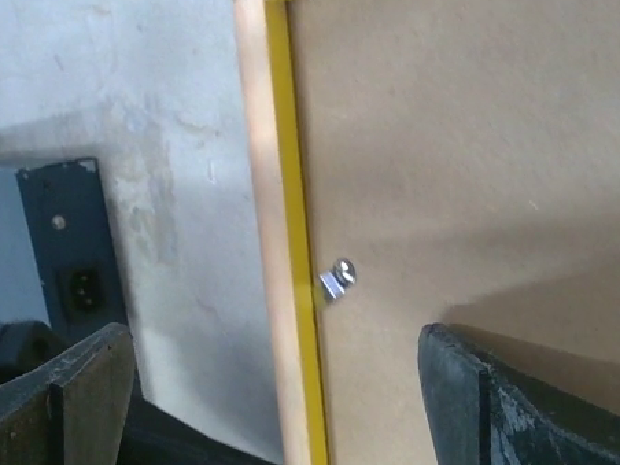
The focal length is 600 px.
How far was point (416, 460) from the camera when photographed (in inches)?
6.80

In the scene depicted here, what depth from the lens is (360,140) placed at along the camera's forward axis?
0.16 m

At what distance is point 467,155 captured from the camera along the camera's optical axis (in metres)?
0.14

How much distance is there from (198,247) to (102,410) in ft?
0.46

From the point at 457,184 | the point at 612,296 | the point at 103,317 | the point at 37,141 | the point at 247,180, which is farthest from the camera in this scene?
the point at 37,141

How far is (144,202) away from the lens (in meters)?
0.29

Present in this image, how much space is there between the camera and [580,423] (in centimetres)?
8.5

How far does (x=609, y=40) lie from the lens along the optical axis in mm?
113

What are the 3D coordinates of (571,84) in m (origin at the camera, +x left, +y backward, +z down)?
(-0.051, -0.120, -0.029)

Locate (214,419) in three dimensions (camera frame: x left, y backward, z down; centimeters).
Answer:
(4.6, -28.1, 9.0)

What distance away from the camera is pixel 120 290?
0.33 metres

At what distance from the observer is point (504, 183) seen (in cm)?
13.5

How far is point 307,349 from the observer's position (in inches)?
7.38

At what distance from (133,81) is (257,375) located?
14.1 centimetres

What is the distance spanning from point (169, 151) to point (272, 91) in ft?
0.34

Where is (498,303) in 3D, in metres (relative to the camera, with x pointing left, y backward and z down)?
(-0.045, -0.143, 0.017)

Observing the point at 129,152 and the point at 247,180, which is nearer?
the point at 247,180

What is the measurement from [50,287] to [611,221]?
27.3cm

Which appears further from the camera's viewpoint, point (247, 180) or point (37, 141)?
point (37, 141)

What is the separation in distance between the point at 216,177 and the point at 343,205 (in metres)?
0.08

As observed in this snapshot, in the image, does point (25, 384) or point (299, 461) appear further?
point (299, 461)

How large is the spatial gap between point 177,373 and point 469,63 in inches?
8.96

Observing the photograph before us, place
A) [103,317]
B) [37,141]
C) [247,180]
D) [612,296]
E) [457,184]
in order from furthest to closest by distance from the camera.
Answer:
[37,141] > [103,317] > [247,180] > [457,184] > [612,296]
